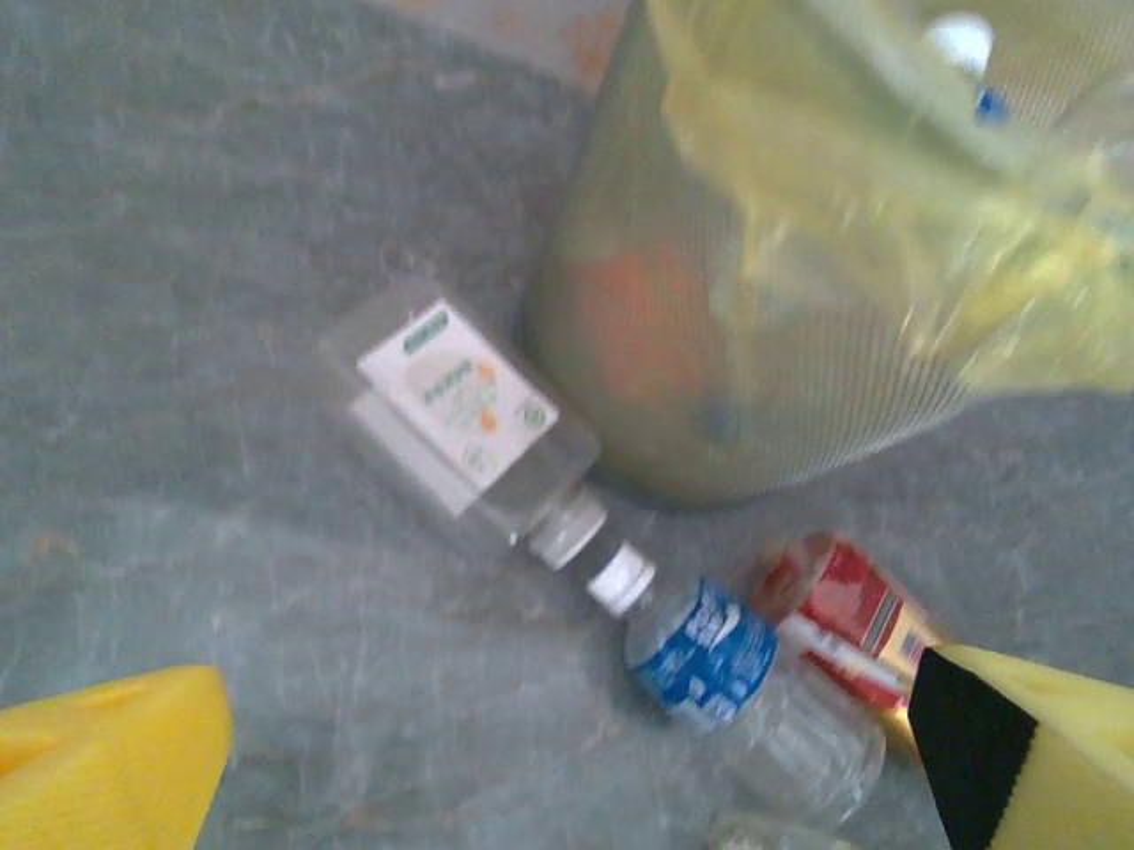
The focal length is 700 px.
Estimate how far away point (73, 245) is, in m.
0.365
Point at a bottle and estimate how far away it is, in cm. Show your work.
Pixel: (792, 739)
Endpoints: (605, 568), (862, 801)
Apparent size = √((862 - 605)² + (801 - 568)²) = 347 px
Actual size ≈ 16.6 cm
Distance from the camera = focal length × actual size / apparent size = 700 × 16.6 / 347 = 33.5 cm
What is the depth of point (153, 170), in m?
0.397
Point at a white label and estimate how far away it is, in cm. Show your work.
Pixel: (473, 408)
Endpoints: (401, 331), (521, 456)
Apparent size = √((521 - 401)² + (456 - 331)²) = 173 px
Actual size ≈ 8.7 cm
Distance from the camera = focal length × actual size / apparent size = 700 × 8.7 / 173 = 35.2 cm
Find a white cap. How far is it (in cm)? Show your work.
Pixel: (621, 585)
Endpoints: (602, 604), (643, 558)
Apparent size = √((643 - 602)² + (604 - 558)²) = 62 px
Actual size ≈ 3.1 cm
Distance from the camera = focal length × actual size / apparent size = 700 × 3.1 / 62 = 35.0 cm
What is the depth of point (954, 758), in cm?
8.3
